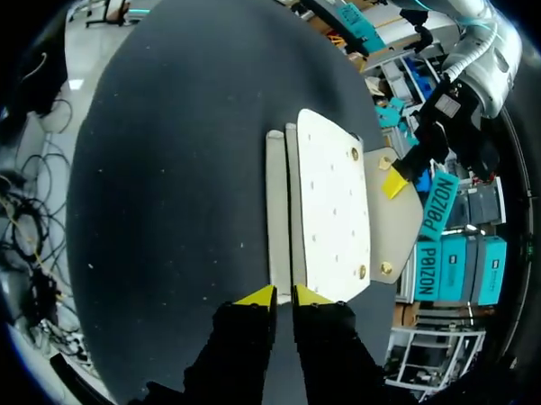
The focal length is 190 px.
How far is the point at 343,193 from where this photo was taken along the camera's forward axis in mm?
192

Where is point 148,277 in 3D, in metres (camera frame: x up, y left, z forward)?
(-0.056, 0.096, 0.119)

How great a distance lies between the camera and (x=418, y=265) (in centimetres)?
76.2

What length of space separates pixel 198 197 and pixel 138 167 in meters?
0.060

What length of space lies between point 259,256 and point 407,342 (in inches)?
127.32

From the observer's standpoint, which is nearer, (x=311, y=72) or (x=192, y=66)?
(x=192, y=66)

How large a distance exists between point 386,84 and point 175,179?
11.836 ft

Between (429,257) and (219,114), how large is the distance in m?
1.108

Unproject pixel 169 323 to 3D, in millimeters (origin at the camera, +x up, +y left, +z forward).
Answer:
(-97, 86, 118)

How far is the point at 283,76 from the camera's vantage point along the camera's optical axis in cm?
25.4

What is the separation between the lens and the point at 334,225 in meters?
0.175

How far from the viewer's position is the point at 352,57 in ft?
7.990

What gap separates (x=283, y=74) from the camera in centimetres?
25.6

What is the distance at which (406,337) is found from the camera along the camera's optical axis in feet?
5.652

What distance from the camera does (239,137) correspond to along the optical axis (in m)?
0.192

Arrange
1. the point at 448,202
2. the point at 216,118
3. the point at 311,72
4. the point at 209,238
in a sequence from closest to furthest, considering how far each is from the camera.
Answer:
1. the point at 209,238
2. the point at 216,118
3. the point at 311,72
4. the point at 448,202

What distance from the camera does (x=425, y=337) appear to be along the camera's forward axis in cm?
142.9

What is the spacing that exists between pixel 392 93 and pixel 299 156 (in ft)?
11.032

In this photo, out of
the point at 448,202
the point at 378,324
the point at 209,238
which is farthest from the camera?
the point at 448,202

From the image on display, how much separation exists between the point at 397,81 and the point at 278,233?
347.0cm

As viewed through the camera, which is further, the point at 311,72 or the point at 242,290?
the point at 311,72

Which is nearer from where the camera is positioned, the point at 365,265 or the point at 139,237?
the point at 139,237

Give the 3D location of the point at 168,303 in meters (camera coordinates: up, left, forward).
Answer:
(-0.080, 0.084, 0.123)
